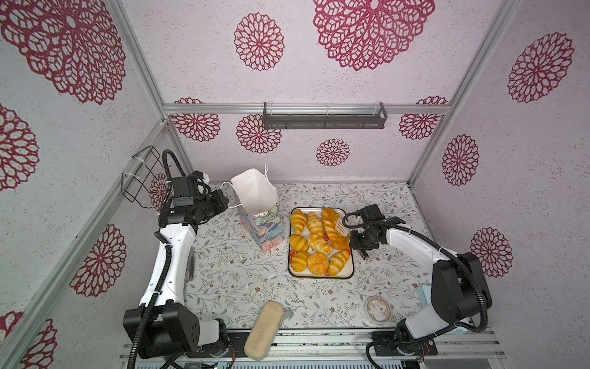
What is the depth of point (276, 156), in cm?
115.7
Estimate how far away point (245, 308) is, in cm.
83.6
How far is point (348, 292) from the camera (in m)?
0.874
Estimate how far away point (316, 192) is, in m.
1.201
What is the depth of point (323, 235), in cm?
100.5
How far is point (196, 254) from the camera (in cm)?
97.6
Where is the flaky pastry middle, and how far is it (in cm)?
(319, 244), 95.3 cm
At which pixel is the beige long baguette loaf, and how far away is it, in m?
(267, 320), 0.782 m
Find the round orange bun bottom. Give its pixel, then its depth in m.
(318, 263), 0.892 m
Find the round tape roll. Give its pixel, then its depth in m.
(378, 310), 0.834 m
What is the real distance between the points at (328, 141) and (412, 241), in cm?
67.3
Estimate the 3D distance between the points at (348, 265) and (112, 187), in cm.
87.2
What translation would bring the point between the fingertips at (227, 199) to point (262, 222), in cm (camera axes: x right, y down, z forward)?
12.0, 8.2, 1.5
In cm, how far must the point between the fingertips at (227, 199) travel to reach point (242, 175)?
14.8
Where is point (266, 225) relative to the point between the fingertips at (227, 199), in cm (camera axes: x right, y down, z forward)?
13.1, 9.5, 5.3
